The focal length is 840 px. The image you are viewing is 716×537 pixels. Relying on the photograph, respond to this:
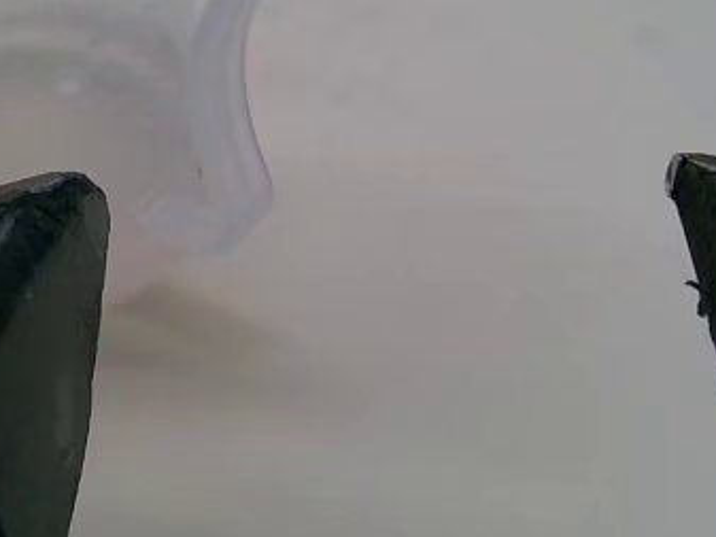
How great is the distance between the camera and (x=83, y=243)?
8.5cm

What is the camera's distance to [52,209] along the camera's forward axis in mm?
78

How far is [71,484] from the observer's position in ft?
0.257

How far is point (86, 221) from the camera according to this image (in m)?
0.087

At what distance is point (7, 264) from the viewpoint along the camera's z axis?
66 millimetres

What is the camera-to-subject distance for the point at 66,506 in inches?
3.02
